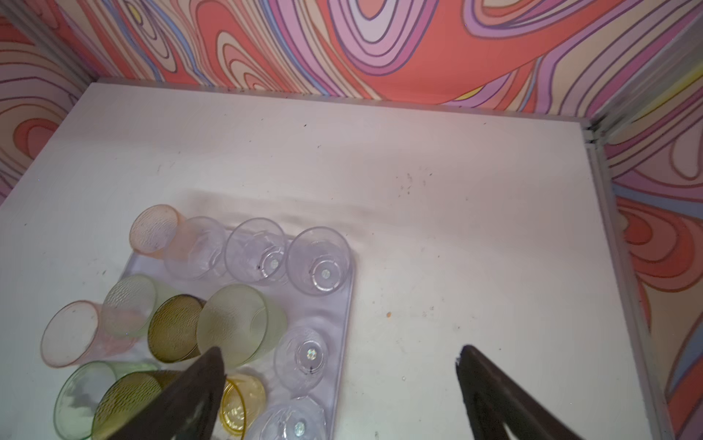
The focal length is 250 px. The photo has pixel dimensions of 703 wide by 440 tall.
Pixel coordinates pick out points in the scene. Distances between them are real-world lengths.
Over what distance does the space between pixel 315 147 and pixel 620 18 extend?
490mm

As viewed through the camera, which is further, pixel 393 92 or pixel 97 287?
pixel 393 92

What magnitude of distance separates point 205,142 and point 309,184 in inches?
9.85

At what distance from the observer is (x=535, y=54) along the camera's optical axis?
411 millimetres

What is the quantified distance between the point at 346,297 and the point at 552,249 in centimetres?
32.2

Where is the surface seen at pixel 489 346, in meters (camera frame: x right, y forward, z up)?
(0.207, 0.332, -0.162)

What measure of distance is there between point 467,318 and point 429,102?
40.3cm

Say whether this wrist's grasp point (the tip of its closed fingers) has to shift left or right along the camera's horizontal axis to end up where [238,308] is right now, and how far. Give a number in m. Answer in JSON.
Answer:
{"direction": "left", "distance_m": 0.106}

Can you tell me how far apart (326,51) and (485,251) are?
0.444 metres

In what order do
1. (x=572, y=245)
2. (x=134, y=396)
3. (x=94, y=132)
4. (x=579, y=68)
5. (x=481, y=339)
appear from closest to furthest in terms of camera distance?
1. (x=134, y=396)
2. (x=481, y=339)
3. (x=572, y=245)
4. (x=579, y=68)
5. (x=94, y=132)

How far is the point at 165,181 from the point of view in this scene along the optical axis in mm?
485

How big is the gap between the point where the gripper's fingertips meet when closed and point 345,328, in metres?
0.271

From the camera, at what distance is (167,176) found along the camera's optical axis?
0.490 meters

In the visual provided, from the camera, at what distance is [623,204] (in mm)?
429

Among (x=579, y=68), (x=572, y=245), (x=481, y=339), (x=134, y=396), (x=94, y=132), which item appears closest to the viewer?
(x=134, y=396)

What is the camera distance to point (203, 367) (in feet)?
0.270

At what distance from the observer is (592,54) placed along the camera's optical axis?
1.296 feet

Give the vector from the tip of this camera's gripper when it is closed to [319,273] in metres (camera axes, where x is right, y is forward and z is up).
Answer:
(-0.026, 0.282, -0.027)

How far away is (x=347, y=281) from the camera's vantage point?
1.238 ft

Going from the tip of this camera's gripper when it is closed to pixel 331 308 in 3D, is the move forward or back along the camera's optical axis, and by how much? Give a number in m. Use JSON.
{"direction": "forward", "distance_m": 0.271}

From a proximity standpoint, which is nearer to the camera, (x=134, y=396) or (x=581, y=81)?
(x=134, y=396)

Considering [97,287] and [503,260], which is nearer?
[503,260]

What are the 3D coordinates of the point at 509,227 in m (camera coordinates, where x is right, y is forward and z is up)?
(0.276, 0.391, -0.013)

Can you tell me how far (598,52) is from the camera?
0.391m

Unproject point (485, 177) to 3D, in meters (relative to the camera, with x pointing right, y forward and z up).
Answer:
(0.259, 0.429, 0.068)

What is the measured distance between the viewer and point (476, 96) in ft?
1.614

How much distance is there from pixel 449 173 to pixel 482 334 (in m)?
0.245
